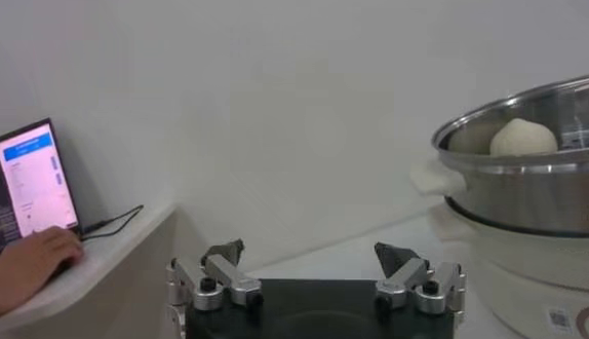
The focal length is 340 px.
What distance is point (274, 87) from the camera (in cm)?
66.8

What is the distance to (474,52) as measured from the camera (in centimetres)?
63.1

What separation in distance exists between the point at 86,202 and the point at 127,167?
0.13 meters

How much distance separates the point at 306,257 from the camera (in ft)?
2.37

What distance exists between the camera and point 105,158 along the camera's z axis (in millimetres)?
718

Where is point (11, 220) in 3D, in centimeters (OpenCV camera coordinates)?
(-58.3, 10.4, 69.4)

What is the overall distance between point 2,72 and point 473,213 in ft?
2.92

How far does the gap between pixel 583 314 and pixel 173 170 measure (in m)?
0.67

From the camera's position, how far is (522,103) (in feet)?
1.56

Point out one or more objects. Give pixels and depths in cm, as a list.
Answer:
- steamer wall (542, 171): 27.4 cm
- bun (521, 140): 42.7 cm

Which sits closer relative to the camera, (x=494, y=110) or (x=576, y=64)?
(x=494, y=110)

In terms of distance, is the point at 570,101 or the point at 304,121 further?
the point at 304,121

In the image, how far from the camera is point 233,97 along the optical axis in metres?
0.68

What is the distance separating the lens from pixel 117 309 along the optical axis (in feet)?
2.63

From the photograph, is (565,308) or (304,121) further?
(304,121)

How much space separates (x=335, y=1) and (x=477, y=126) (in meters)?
0.35

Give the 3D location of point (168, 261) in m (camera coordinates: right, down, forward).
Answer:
(-0.284, 0.207, 0.766)

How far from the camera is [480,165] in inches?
12.59
